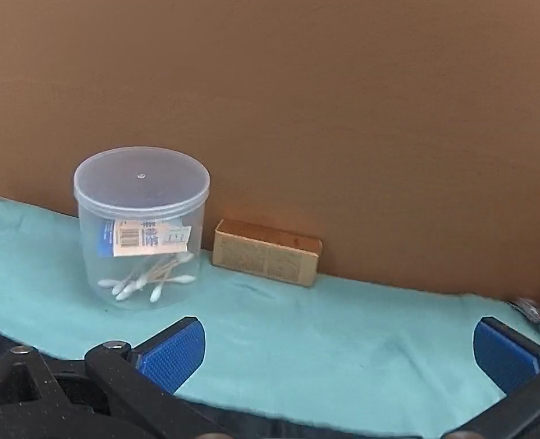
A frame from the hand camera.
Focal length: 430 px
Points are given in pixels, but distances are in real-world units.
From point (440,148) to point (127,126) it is 22.1cm.
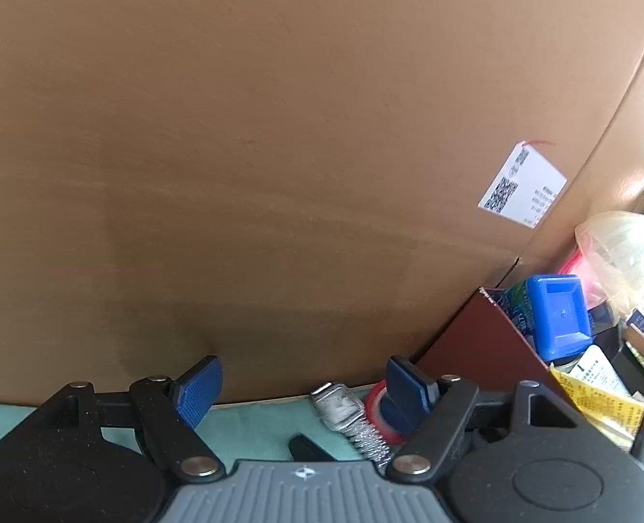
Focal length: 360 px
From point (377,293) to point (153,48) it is 14.1cm.
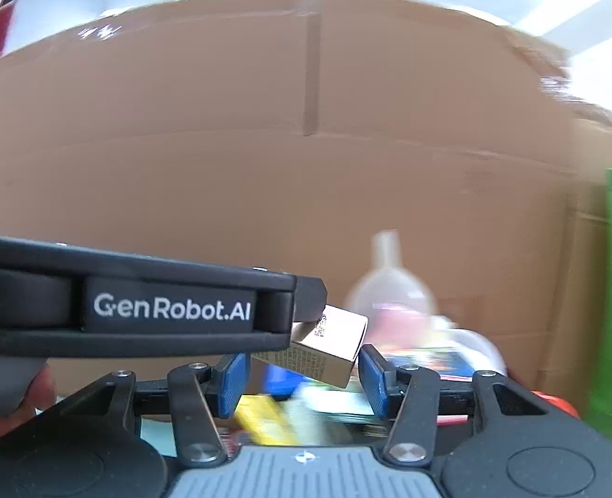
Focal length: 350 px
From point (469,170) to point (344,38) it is 19.5cm.
